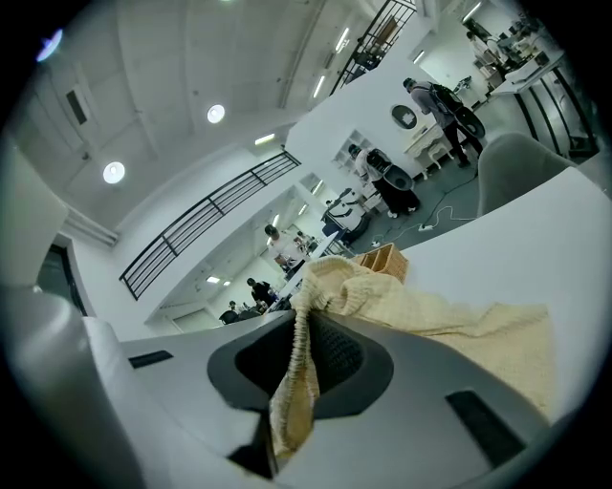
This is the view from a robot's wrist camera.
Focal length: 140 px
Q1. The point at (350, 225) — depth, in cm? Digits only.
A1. 351.1

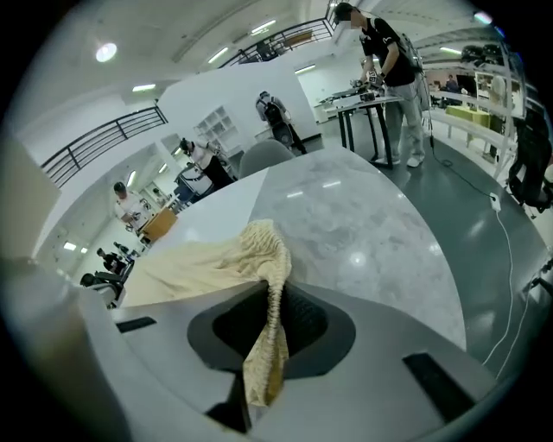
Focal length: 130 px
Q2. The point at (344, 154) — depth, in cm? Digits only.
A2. 27.4

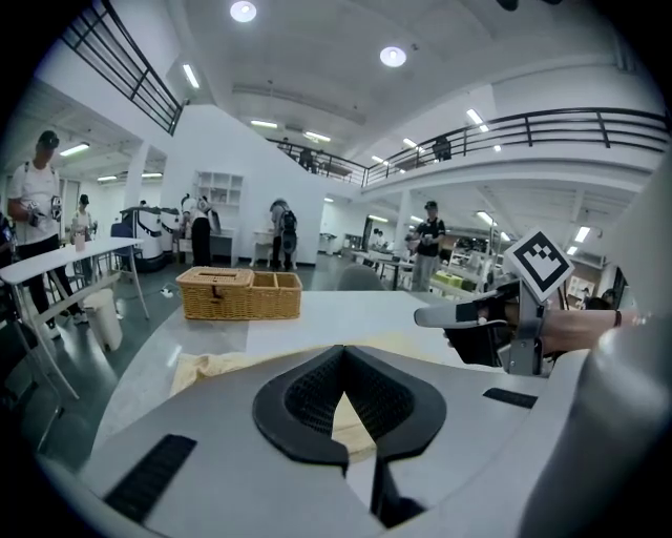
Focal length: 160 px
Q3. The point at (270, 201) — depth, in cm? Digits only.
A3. 328.0

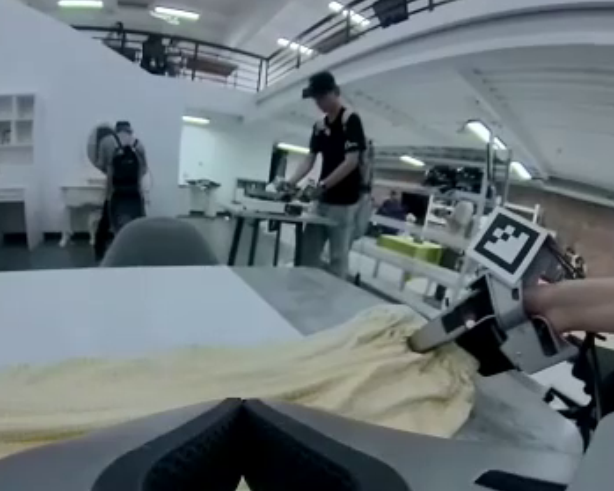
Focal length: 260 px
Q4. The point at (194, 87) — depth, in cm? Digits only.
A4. 451.3

